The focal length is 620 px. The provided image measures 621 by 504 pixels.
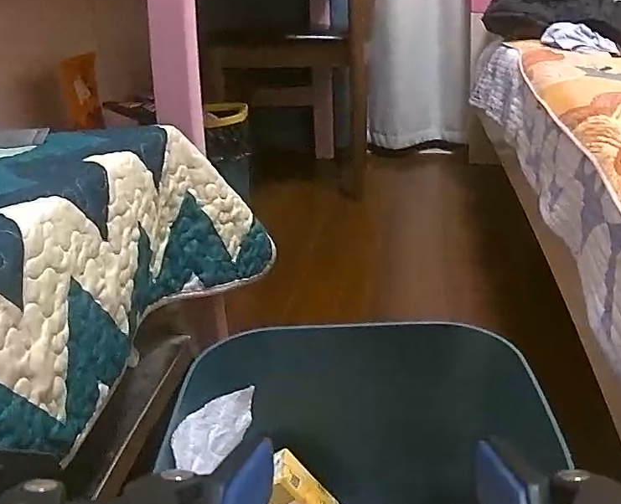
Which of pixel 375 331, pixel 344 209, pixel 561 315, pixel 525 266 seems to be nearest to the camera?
pixel 375 331

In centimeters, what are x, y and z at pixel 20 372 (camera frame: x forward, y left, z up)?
(39.8, 20.5, -8.0)

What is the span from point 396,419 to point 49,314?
0.274 metres

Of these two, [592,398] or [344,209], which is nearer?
[592,398]

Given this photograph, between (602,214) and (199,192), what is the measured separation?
18.00 inches

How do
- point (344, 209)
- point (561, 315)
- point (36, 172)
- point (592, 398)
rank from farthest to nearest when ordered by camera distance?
point (344, 209)
point (561, 315)
point (592, 398)
point (36, 172)

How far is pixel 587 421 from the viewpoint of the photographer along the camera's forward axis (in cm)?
72.9

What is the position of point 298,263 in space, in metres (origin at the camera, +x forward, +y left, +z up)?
(1.237, 0.023, -0.022)

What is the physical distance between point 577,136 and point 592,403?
0.372 metres

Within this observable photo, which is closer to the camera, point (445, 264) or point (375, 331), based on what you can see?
point (375, 331)

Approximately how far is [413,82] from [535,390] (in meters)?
1.622

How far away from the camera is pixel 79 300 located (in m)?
0.486

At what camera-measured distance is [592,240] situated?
1.814ft

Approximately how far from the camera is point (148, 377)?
0.710 meters

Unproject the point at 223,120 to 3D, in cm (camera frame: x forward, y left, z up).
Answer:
(116.5, 16.8, 25.1)

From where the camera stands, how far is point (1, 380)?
37.6 cm

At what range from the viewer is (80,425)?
48.4 centimetres

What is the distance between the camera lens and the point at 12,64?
1.042 metres

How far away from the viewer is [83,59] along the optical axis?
46.90 inches

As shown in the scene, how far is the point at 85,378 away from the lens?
0.493m

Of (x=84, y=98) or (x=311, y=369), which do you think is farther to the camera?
(x=84, y=98)

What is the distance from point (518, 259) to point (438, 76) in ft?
2.793

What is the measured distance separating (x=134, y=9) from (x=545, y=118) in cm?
122.0
